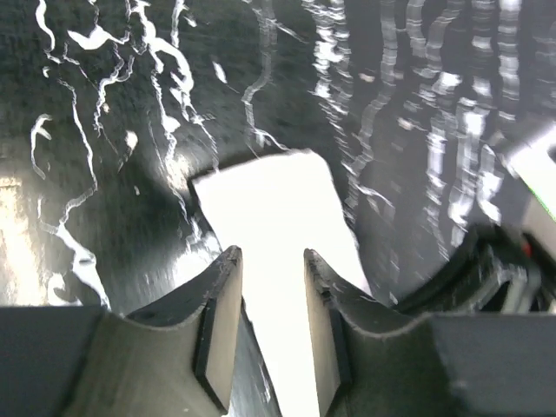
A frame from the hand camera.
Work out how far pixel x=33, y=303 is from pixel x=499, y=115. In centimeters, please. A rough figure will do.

Approximately 36 centimeters.

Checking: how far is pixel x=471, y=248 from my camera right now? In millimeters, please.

Pixel x=471, y=248 sits about 188 millimeters away.

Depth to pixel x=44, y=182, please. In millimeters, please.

Estimated at 156 millimeters.

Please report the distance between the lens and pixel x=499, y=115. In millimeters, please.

Roughly 294 millimeters.

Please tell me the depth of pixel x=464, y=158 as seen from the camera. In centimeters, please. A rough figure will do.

I'd estimate 28 centimeters.

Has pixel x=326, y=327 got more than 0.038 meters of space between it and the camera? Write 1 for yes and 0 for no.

1

